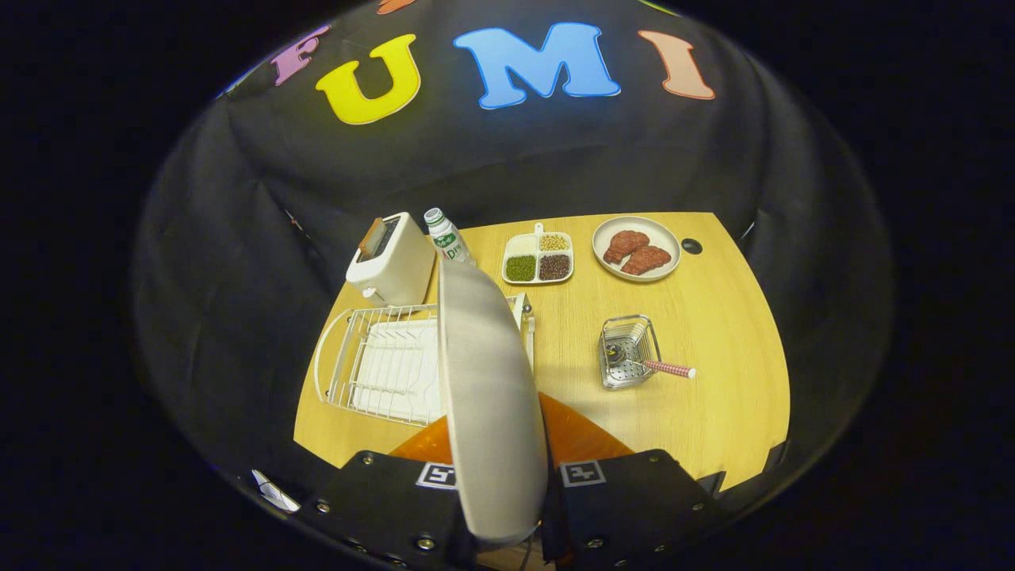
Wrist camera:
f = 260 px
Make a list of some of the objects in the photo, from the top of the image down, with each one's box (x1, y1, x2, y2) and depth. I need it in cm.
white green bottle: [424, 208, 476, 266]; 49.6 cm
white toaster: [346, 212, 436, 307]; 48.4 cm
white divided tray: [502, 223, 574, 284]; 61.6 cm
brown fried chicken: [603, 230, 649, 264]; 54.0 cm
brown fried chicken: [622, 246, 672, 275]; 50.2 cm
white dish rack: [316, 293, 535, 426]; 47.7 cm
metal wire basket: [599, 315, 661, 390]; 39.7 cm

